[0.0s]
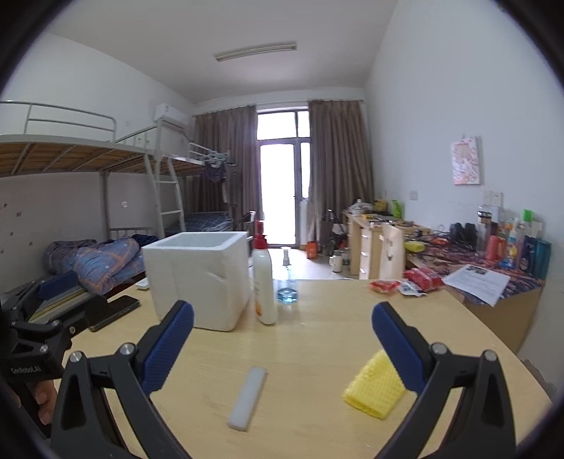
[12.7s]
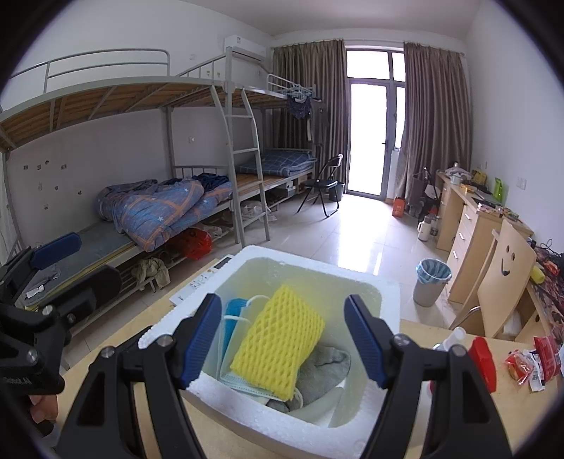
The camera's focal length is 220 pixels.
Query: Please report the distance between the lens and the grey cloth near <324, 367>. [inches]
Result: 9.2 inches
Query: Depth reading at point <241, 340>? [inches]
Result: 7.7 inches
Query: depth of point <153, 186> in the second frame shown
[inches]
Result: 66.1 inches
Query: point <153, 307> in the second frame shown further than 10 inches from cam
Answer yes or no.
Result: yes
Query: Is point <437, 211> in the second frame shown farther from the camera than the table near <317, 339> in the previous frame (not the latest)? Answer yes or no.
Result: yes
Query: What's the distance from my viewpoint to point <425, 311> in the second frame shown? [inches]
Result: 48.6 inches
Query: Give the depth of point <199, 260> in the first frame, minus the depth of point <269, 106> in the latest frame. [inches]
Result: -96.8 inches
